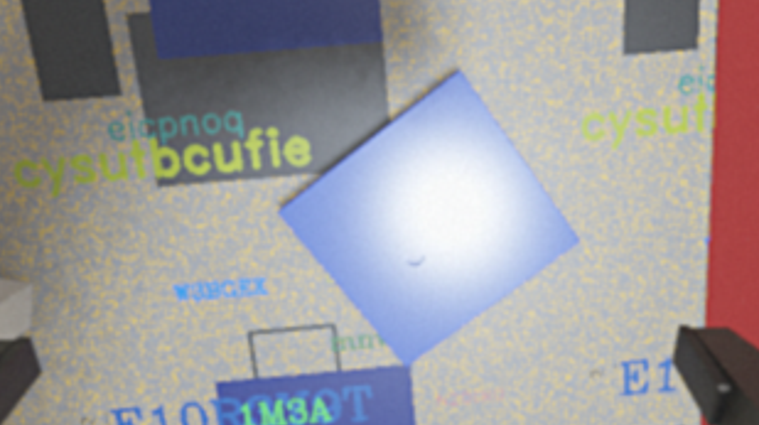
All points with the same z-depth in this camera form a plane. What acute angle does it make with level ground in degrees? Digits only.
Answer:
11
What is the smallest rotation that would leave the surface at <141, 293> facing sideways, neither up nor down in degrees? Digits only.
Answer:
90
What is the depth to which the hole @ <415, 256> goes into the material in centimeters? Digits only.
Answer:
0.4
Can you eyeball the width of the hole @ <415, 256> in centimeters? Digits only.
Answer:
1.0
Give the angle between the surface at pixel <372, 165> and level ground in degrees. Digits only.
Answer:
0
